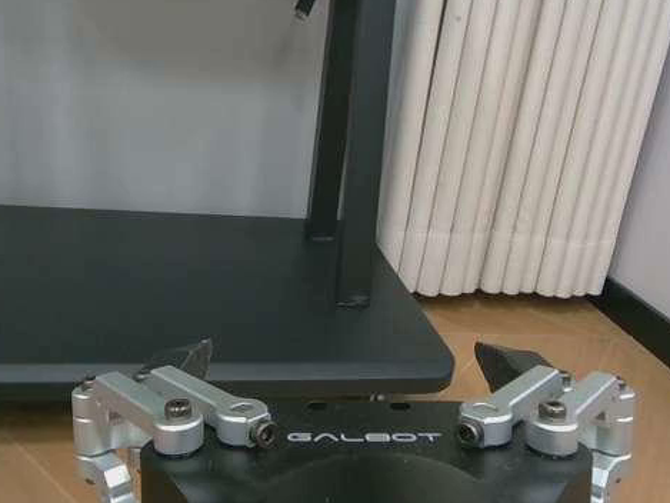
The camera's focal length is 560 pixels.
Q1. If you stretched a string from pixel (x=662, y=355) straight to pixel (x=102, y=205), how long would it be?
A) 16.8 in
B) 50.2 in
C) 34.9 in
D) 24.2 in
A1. C

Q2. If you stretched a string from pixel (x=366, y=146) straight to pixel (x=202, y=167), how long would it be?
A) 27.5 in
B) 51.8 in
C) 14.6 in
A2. C

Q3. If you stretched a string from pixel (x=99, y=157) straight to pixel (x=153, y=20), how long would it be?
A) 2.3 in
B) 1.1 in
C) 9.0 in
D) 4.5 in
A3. C

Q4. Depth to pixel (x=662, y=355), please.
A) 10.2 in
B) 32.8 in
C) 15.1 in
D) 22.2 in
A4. B

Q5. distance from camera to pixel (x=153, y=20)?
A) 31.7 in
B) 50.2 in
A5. A

